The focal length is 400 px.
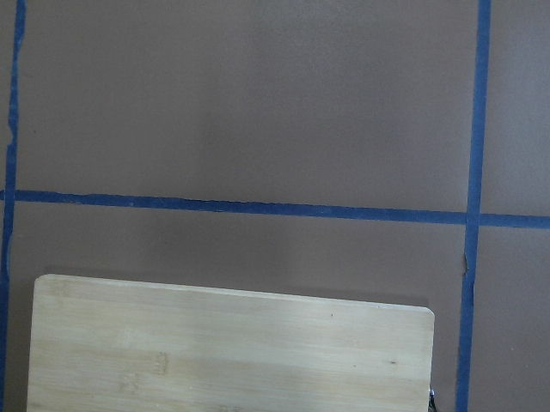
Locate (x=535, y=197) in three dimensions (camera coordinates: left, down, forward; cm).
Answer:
(-21.5, -0.6, 32.8)

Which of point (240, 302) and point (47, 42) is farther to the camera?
point (47, 42)

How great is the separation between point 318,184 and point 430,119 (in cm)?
10.8

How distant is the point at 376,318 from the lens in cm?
32.2

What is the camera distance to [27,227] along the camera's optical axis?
357 millimetres

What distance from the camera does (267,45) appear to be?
0.344 metres

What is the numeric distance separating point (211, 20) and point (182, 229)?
0.185m

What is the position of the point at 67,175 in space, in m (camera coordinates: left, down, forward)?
(0.187, -0.026, 0.355)

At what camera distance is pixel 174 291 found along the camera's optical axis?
334 mm

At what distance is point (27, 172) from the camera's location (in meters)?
0.358

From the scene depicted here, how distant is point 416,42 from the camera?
1.098 ft

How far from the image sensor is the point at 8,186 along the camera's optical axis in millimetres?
359

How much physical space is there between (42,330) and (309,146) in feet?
0.912

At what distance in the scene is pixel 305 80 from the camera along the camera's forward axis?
0.341m

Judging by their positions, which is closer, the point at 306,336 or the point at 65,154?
the point at 306,336

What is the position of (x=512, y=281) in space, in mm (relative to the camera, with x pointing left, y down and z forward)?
(-196, 63, 329)

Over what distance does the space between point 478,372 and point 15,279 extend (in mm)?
410

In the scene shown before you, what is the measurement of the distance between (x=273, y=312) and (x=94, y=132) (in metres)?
0.223

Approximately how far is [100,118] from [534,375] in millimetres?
431

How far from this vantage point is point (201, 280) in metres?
0.346
